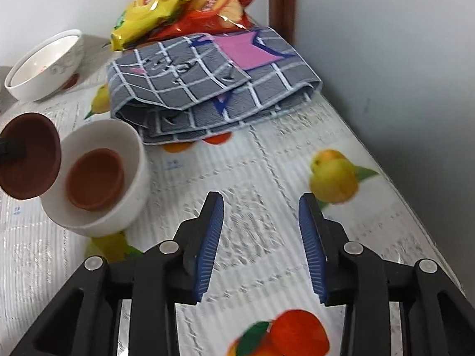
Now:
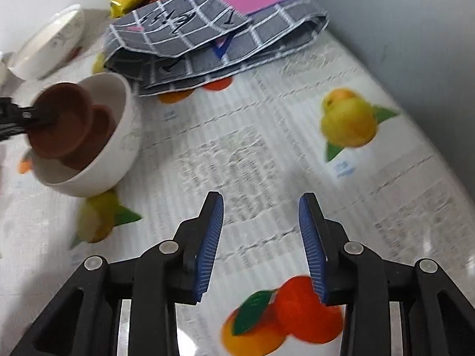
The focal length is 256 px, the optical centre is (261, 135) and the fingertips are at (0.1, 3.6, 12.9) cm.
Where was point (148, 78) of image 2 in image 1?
[153, 127]
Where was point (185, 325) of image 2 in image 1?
[194, 349]
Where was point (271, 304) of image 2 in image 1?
[268, 332]
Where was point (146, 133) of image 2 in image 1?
[152, 180]
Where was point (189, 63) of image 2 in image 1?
[191, 116]
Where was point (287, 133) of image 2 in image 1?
[280, 190]
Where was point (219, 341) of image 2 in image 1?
out of view
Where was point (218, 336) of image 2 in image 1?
out of view
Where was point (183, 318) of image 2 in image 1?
[191, 344]
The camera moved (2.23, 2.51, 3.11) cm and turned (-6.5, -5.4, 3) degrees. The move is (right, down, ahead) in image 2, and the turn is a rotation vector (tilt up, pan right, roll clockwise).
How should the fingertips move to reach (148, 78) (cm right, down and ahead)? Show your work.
In image 1: (153, 127)
Lens distortion: too large to triangulate
Depth by eye ≈ 24.5 cm
Right of the camera ≈ -11.8 cm
Down from the camera ≈ -6.0 cm
From the fingertips = (right, down, depth) - fingertips = (-11.8, -6.0, 24.5) - (0.1, 3.6, 12.9) = (-11.9, -9.6, 11.6) cm
If I closed now, would that point be between the fingertips? no
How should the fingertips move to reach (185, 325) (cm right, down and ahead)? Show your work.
In image 1: (194, 349)
Lens distortion: noticeable, but triangulation still works here
Corrected for the turn = (194, 349) rotated by (6.5, 5.4, -3) degrees = (233, 303)
Disparity in x = 233 - 185 = 48 px
Pixels from centre = 233 - 261 = -28 px
Depth = (focal length * move right - pixels from centre * move ahead) / disparity = (256 * 2.23 - (-28) * 3.11) / 48 = (570.88 - (-87.08)) / 48 = 657.96 / 48 = 13.7 cm
Right of the camera ≈ -5.3 cm
Down from the camera ≈ 13.3 cm
From the fingertips = (right, down, depth) - fingertips = (-5.3, 13.3, 13.7) - (0.1, 3.6, 12.9) = (-5.4, 9.7, 0.8) cm
If I closed now, would that point be between the fingertips? no
